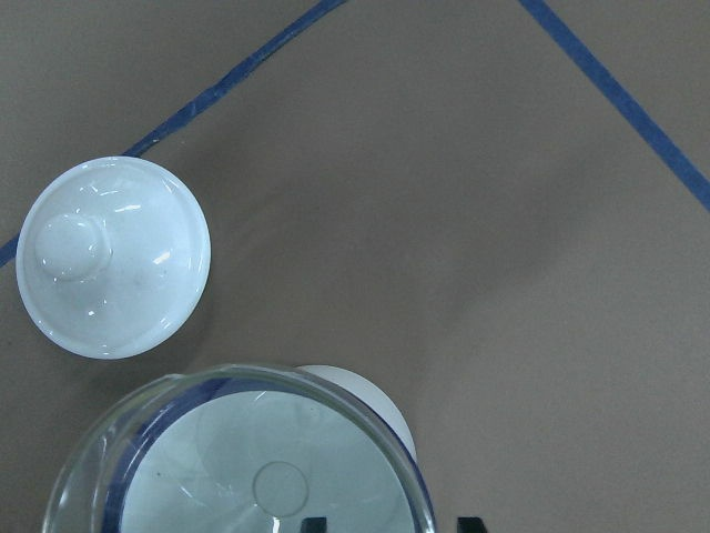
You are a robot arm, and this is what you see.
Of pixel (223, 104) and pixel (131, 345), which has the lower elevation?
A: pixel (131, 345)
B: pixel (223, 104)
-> B
